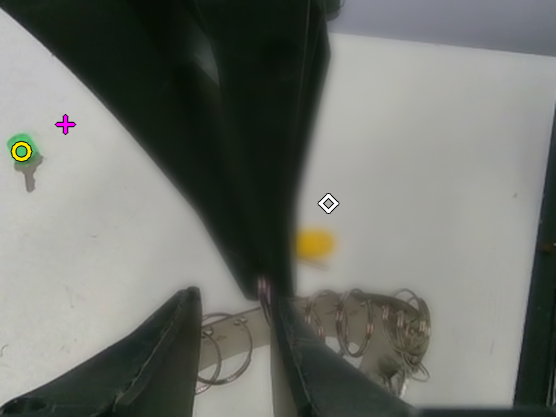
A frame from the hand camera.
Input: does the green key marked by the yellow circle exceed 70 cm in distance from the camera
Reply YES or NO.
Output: NO
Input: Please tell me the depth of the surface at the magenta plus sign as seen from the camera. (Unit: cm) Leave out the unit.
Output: 53.0
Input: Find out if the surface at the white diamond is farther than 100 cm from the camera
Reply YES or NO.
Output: NO
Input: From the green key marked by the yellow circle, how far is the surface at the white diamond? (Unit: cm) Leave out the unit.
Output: 28.9
